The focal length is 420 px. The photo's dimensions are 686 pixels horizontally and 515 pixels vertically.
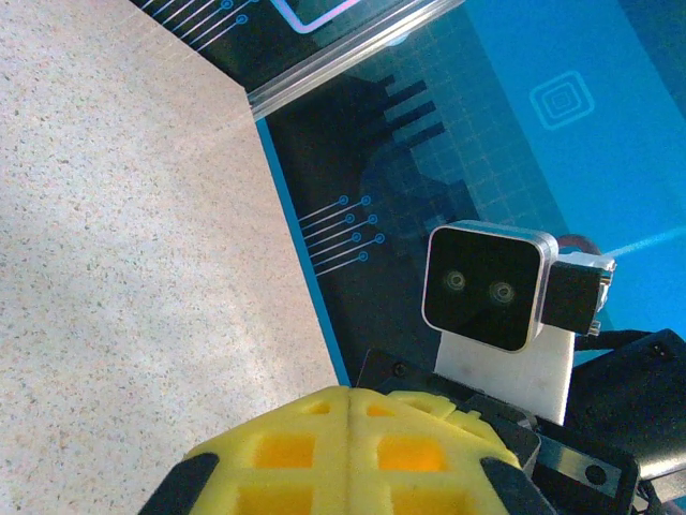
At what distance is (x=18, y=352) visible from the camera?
0.875ft

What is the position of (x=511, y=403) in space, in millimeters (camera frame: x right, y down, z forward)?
(65, 56, 159)

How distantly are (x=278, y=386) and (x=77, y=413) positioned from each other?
255 millimetres

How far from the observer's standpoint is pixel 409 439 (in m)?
0.070

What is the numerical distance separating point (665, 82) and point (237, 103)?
2.166ft

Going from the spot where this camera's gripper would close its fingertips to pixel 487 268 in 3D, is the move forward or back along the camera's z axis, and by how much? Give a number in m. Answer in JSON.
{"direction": "forward", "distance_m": 0.056}

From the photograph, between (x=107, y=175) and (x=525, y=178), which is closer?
(x=107, y=175)

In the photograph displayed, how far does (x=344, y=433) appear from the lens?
6.9 cm

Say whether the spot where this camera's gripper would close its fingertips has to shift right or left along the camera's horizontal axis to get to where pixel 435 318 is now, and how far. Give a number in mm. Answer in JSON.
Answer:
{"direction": "right", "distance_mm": 35}

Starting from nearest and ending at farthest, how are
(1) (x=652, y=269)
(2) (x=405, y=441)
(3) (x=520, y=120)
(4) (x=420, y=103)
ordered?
(2) (x=405, y=441) < (1) (x=652, y=269) < (3) (x=520, y=120) < (4) (x=420, y=103)

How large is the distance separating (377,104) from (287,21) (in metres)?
0.203

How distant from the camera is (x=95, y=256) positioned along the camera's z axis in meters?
0.346

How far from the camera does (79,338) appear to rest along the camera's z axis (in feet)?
1.008

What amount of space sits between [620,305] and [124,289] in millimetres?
633

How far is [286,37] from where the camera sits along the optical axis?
0.711m

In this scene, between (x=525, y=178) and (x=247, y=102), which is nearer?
(x=525, y=178)

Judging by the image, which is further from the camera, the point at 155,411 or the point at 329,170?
the point at 329,170

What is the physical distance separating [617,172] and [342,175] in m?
0.438

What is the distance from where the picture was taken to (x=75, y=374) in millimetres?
294

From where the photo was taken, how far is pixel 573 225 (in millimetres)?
622

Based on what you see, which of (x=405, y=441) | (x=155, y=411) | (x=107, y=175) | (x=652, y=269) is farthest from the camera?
(x=652, y=269)

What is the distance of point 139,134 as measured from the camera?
0.457m

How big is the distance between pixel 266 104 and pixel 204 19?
0.203 metres

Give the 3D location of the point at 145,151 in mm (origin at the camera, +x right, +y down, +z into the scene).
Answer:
(-217, -115, 456)

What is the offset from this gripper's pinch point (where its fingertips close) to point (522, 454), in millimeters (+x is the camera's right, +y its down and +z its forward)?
(51, 23, 27)

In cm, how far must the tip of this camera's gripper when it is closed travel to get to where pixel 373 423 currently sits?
2.1

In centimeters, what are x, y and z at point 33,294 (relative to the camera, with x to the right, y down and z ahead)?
(-21.7, 2.6, 28.9)
